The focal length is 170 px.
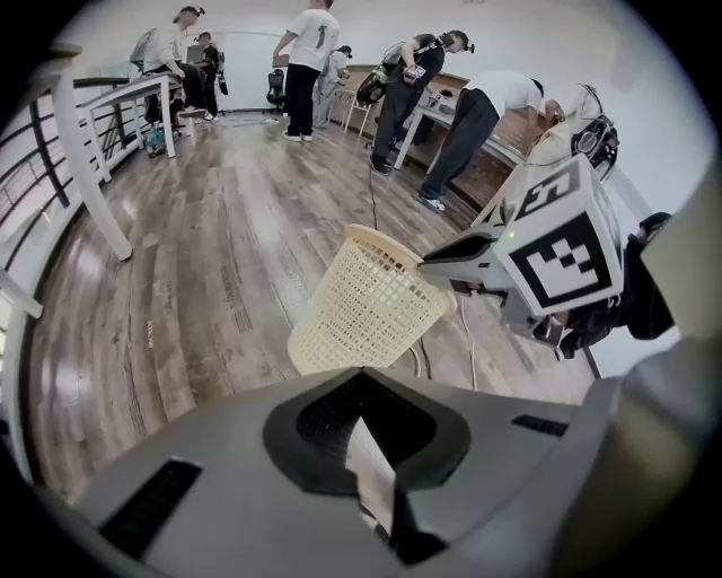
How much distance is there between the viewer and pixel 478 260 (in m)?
0.138

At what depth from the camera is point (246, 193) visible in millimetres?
709

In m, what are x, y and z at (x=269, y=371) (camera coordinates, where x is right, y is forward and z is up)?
(-0.219, 0.356, -0.214)

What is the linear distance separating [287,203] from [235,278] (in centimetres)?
47.1

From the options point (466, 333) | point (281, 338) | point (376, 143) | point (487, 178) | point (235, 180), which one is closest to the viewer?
point (281, 338)

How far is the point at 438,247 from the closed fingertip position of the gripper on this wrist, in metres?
0.170

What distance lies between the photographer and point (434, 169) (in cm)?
109.4

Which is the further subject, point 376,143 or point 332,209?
point 376,143

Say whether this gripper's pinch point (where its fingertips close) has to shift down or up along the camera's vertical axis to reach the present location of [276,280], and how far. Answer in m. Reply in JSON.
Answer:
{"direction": "up", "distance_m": 0.064}

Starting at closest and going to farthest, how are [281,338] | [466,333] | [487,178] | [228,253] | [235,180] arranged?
[281,338]
[228,253]
[466,333]
[235,180]
[487,178]

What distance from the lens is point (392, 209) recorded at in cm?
101.2

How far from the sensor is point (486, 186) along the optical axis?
1.560m

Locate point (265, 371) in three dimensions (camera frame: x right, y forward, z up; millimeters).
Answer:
(-227, 354, -214)

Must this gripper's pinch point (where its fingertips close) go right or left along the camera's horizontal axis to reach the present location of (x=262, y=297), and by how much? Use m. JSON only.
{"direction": "left", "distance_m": 0.293}

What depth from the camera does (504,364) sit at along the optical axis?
56.9 cm

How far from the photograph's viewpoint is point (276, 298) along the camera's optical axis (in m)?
0.471

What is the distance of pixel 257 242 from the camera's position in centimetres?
56.4

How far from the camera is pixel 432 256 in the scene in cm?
20.7

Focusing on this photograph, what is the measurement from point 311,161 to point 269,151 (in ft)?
1.342

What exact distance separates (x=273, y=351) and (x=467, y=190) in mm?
2486

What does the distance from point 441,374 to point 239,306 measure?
64.9 centimetres

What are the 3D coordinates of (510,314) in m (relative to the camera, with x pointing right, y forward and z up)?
(0.152, 0.136, -0.031)

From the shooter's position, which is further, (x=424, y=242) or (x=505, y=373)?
(x=424, y=242)

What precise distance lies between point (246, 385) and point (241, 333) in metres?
0.133

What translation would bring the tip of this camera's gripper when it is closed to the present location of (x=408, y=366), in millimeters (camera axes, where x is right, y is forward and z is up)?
(141, 359, -194)

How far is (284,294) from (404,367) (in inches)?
16.55
